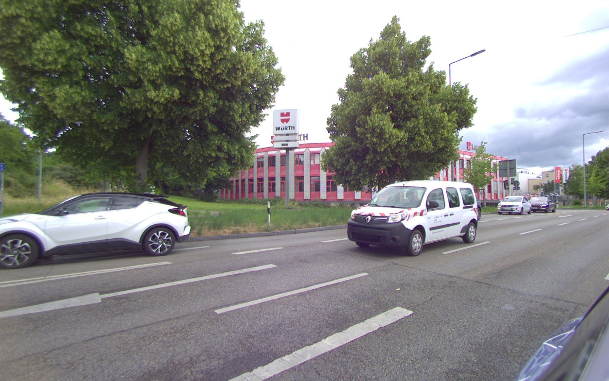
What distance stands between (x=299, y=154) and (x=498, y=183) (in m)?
34.8

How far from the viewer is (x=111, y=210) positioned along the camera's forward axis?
7.17 meters

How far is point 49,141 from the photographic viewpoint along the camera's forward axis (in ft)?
35.2

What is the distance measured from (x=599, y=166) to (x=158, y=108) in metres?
74.3

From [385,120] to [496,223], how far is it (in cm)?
706

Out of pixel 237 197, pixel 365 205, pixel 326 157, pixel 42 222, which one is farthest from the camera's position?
pixel 237 197

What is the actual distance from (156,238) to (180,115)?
421 cm

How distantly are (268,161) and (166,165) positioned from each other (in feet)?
94.3

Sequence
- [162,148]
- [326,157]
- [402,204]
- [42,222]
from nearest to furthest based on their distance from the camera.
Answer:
[42,222]
[402,204]
[162,148]
[326,157]

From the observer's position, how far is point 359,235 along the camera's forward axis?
8.01m

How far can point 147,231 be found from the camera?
744 centimetres

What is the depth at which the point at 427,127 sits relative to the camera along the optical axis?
1703 cm

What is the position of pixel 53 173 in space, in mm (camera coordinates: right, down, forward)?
(-25634, -1381, 32688)

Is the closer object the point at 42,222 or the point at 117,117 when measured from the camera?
the point at 42,222

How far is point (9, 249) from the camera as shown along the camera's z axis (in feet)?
20.5

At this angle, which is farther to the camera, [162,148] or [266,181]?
[266,181]

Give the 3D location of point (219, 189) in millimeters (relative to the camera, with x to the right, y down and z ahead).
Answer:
(-11814, 290, 46181)

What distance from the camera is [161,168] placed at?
42.6ft

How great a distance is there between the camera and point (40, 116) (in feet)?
33.9

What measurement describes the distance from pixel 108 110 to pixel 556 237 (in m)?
15.4

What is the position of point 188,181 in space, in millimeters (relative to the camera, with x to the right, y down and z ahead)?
(-5168, -253, 14534)

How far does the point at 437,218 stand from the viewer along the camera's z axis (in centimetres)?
794

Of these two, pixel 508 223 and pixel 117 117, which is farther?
pixel 508 223
